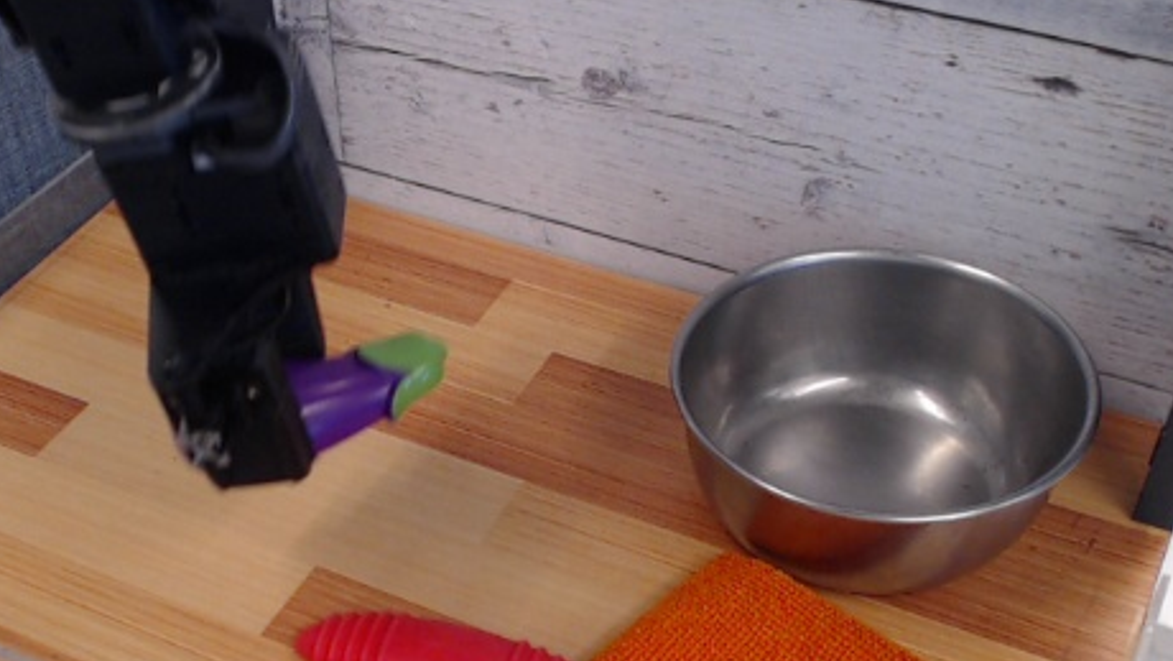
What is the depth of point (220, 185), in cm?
35.1
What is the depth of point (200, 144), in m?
0.34
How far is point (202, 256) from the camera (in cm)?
36.7
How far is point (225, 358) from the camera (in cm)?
37.0
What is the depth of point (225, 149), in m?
0.34
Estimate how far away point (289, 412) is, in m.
0.39
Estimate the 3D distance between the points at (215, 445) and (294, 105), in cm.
8.0
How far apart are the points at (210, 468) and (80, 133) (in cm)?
9.5
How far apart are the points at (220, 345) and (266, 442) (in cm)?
4.9
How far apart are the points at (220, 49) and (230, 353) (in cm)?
7.0
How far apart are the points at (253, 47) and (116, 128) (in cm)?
3.8
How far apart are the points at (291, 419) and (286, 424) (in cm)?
0.5
